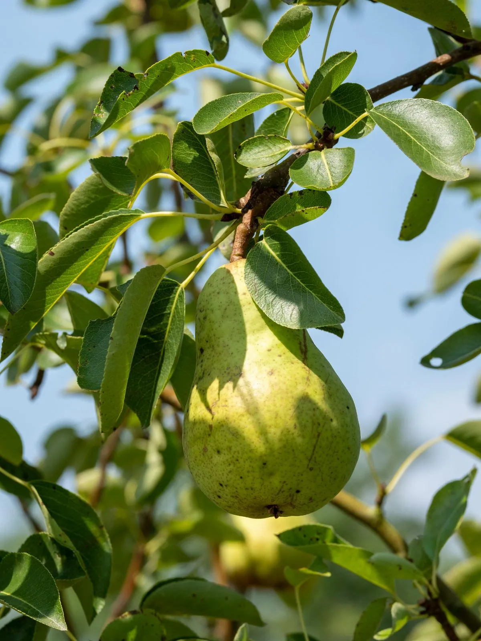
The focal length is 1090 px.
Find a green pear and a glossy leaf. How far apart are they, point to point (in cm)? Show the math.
Green pear: pixel (263, 410), depth ≈ 41.1 cm
Glossy leaf: pixel (79, 535), depth ≈ 50.2 cm
Difference across the image ≈ 10.5 cm
Depth difference = 50.2 − 41.1 = 9.1 cm
Total distance = √(difference across the image² + depth difference²) = √(10.5² + 9.1²) = 13.9 cm
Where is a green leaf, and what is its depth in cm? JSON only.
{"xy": [125, 343], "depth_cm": 41.7}
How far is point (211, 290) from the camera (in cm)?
47.0
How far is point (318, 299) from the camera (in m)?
0.422
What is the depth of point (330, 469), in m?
0.418
